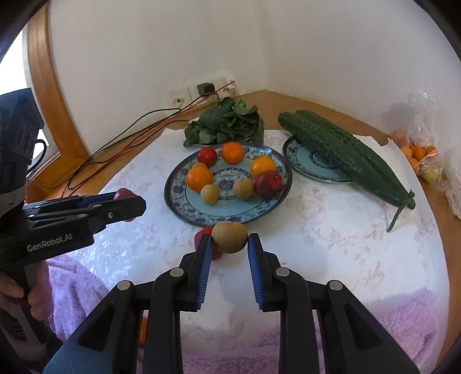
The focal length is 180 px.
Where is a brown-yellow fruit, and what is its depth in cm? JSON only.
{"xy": [229, 236], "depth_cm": 11.3}
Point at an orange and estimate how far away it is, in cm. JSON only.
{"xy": [232, 152], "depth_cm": 26.0}
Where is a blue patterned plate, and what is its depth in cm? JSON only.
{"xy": [304, 160], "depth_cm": 26.1}
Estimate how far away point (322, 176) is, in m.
0.22
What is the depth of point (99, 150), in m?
0.47
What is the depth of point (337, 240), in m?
0.16
